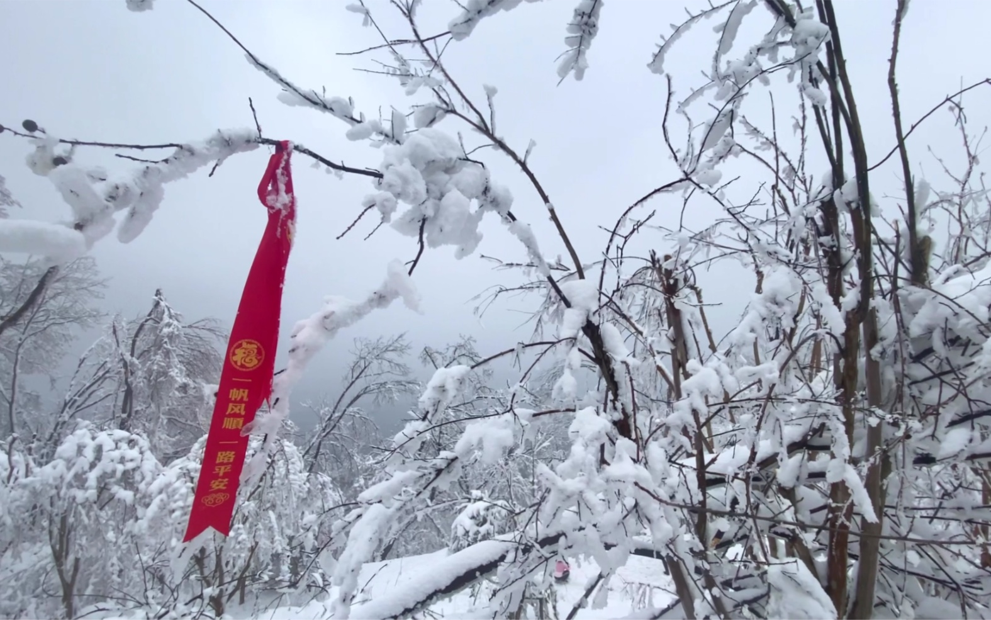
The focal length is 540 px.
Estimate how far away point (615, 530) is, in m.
0.946
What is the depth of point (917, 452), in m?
1.132
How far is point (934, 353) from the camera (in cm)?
108.9
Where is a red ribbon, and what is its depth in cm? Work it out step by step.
Pixel: (248, 355)
Endpoints: (194, 537), (286, 141)
Span in pixels = √((286 − 194)² + (537 − 141)²) = 407 px
True span ≈ 70.0 cm
Distance = focal length × true span / span in pixels = 540 × 70.0 / 407 = 92.9 cm
